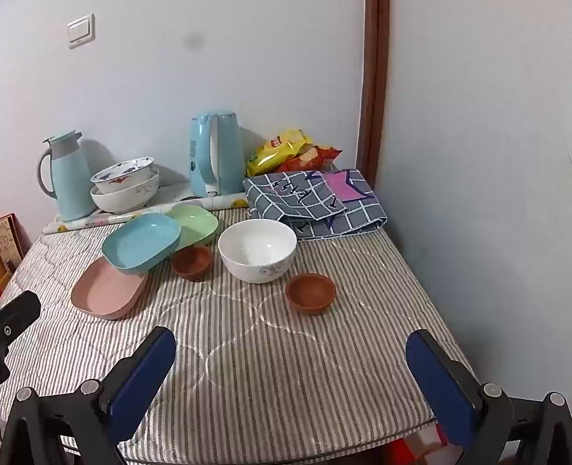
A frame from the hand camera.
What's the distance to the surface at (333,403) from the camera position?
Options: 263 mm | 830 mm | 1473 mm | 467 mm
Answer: 263 mm
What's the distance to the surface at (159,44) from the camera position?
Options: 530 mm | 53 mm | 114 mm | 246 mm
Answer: 530 mm
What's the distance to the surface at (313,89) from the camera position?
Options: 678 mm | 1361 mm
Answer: 678 mm
